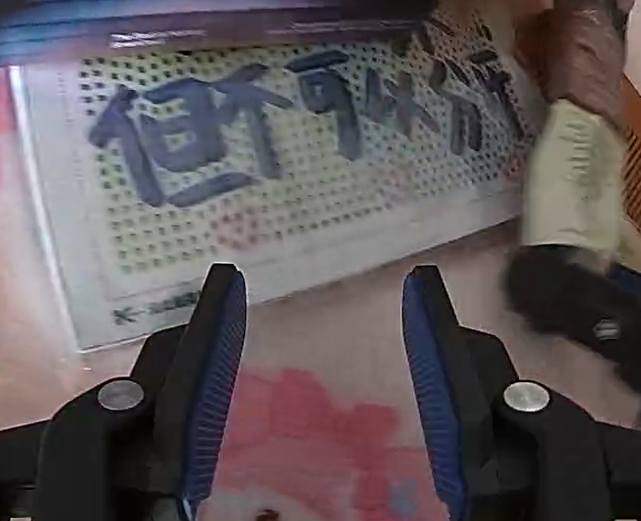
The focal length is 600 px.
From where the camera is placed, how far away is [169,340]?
102 millimetres

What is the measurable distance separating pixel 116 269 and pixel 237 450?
4.8 cm

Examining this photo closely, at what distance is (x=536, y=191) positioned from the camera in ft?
0.533

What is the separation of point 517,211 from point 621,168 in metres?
0.036

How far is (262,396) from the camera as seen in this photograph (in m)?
0.136

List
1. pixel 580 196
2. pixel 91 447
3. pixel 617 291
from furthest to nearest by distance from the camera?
pixel 580 196 → pixel 617 291 → pixel 91 447

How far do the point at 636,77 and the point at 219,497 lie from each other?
222 millimetres

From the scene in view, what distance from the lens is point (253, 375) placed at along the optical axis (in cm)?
13.7

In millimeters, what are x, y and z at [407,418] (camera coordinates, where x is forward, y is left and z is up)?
(148, -22, -41)

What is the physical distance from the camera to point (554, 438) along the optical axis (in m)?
0.073

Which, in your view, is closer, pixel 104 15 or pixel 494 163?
pixel 104 15

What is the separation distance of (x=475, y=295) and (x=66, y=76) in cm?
12.1

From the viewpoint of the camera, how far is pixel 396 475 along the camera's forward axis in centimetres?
14.3

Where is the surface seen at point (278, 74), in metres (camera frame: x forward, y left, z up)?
(0.149, 0.011, 0.048)

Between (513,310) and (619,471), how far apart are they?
0.102m

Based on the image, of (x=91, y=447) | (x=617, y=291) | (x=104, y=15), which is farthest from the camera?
(x=617, y=291)

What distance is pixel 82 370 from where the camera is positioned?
0.386 feet

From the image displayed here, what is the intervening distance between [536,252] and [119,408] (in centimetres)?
11.4

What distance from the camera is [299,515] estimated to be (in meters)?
0.131

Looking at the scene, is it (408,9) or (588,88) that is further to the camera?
(588,88)

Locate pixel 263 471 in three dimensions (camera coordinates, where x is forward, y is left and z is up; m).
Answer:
(0.131, 0.013, -0.049)

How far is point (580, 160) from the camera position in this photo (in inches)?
6.35

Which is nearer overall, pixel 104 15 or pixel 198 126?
pixel 104 15
